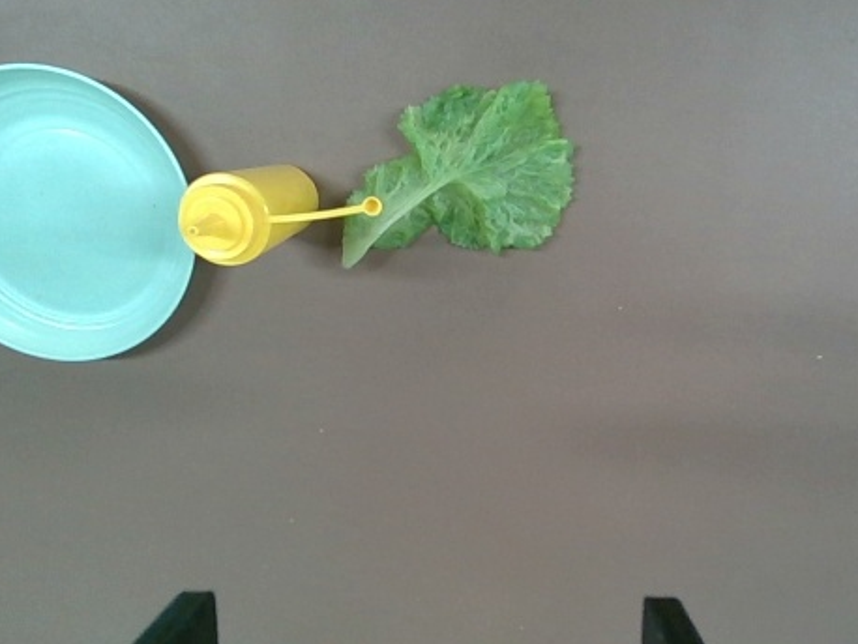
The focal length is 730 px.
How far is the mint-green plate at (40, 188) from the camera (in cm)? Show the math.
True span ≈ 19.8 cm
Edges: (29, 65), (58, 357)
Span in pixels = √((58 − 29)² + (357 − 65)²) = 293 px
Depth = focal length × true span ÷ span in pixels = 730 × 19.8 ÷ 293 = 49.3 cm
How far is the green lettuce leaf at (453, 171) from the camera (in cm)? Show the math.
True span ≈ 13.8 cm
Edges: (365, 180), (570, 160)
Span in pixels = √((570 − 365)² + (180 − 160)²) = 206 px
Depth = focal length × true span ÷ span in pixels = 730 × 13.8 ÷ 206 = 48.9 cm
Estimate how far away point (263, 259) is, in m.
0.520
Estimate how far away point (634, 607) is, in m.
0.600
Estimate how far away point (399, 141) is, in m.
0.497
